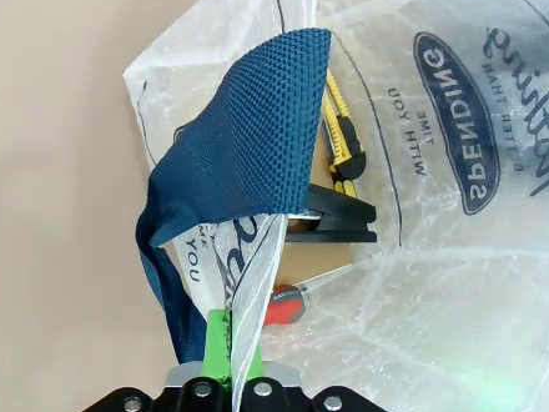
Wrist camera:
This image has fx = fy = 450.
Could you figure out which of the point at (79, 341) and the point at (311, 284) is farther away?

point at (311, 284)

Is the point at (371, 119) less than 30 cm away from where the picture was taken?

No

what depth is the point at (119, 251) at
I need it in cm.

35.0

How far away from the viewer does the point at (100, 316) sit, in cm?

34.6

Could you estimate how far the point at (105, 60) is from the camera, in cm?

33.5

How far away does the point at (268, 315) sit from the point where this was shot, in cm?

37.2

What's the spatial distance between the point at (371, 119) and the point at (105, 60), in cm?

23.1

